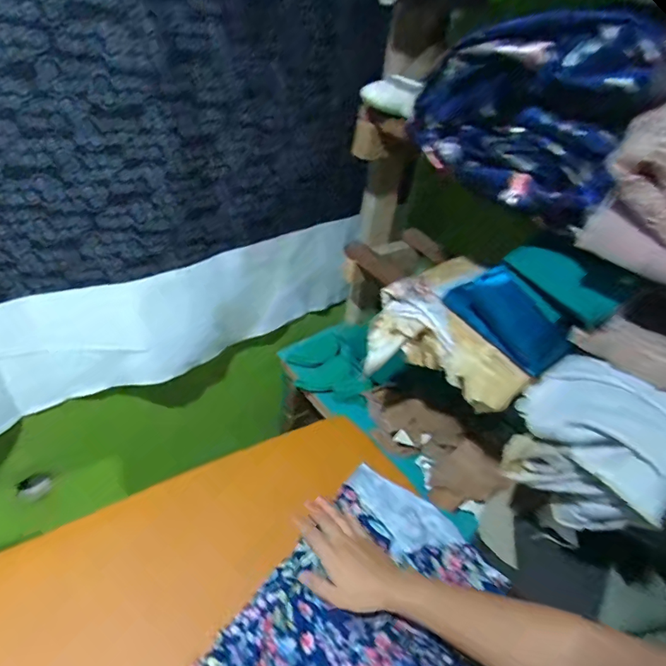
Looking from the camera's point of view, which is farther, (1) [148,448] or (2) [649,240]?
(1) [148,448]

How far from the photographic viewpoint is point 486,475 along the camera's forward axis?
79.9cm

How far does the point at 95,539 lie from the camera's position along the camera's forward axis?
2.269ft

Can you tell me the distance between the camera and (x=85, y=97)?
555mm

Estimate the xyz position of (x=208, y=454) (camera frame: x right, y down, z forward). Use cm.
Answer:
(-29.2, 28.5, 109.2)

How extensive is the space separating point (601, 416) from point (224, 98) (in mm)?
634

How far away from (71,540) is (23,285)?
1.227ft

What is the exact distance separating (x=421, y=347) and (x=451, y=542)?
266mm

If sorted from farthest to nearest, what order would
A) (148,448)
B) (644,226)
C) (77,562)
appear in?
(148,448)
(77,562)
(644,226)

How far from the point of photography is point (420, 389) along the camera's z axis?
887mm

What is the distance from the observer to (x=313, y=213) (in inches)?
34.98

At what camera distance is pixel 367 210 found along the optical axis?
0.904 metres

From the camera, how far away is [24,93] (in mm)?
522

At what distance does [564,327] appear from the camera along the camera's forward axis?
56.3cm

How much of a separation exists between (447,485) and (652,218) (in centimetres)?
53.7

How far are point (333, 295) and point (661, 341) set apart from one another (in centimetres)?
67.5

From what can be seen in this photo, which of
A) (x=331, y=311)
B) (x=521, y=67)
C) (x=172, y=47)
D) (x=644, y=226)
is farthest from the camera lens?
(x=331, y=311)

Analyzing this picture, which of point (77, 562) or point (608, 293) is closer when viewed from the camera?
point (608, 293)

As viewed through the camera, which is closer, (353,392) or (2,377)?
(2,377)

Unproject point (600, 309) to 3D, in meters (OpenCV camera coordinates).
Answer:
(0.309, -0.028, 0.540)

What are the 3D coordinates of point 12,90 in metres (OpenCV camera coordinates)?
(-0.361, -0.274, 0.515)

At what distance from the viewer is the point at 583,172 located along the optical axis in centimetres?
47.8

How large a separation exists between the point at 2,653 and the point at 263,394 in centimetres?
63.5
